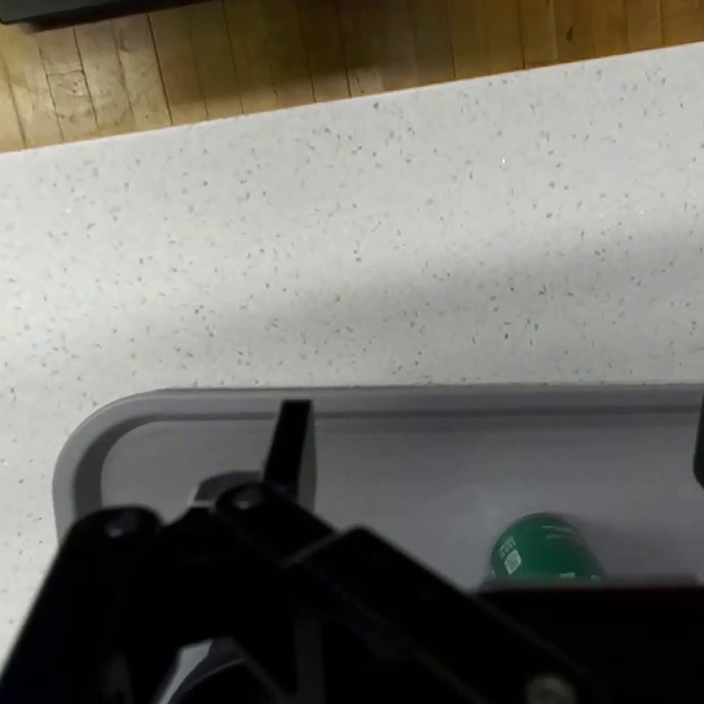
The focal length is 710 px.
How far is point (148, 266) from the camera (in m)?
0.359
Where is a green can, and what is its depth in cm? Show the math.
Location: (542, 553)
Endpoints: (492, 547), (589, 547)
Span in pixels = 589 − 492 = 97 px
Actual span ≈ 5.3 cm
Depth = focal length × actual span / span in pixels = 710 × 5.3 / 97 = 38.8 cm
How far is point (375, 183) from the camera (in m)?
0.358
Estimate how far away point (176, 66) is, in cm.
114.2
